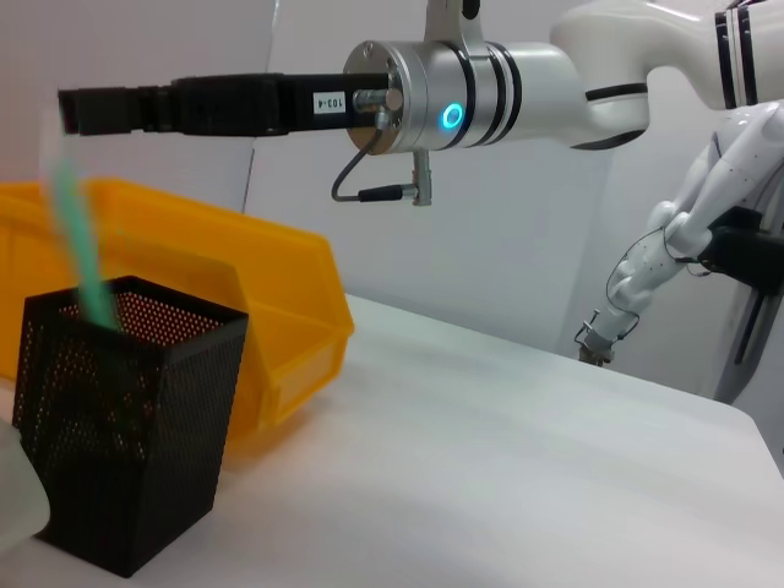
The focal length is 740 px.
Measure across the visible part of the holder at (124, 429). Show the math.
True size ~ 13.7 cm
Edge pixels: (88, 563), (143, 279)
Size in the image = sqrt((143 - 88)**2 + (563 - 279)**2) = 289 px
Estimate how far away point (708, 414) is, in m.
0.72
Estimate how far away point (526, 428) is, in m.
0.59
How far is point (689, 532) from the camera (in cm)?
48.4
